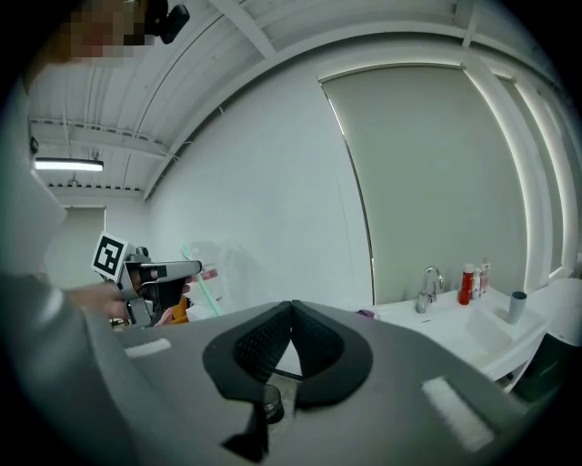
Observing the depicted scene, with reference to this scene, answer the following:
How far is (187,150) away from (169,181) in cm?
61.2

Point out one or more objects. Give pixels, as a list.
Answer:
- thin green stick [207, 294]
- counter [496, 329]

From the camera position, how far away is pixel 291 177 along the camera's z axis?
834 millimetres

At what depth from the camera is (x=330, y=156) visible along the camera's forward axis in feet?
2.408

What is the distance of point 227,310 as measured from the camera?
99.3cm

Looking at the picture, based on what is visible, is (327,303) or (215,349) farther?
(327,303)

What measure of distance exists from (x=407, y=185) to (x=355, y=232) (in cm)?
49.6

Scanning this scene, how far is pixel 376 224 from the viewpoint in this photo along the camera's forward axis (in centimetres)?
76.1

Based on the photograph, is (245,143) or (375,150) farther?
(245,143)

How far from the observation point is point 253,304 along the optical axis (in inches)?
38.14

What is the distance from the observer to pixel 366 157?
77.4 cm

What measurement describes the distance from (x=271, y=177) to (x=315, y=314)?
3.065ft

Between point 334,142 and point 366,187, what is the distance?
340 millimetres

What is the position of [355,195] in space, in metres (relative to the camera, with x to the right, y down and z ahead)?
(0.346, -0.211, 0.690)

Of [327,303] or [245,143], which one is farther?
[245,143]

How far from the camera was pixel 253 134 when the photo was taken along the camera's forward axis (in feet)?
3.140

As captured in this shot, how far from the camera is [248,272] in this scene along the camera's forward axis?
3.195 feet

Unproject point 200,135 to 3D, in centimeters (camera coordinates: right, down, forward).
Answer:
(-112.7, -122.7, 129.2)
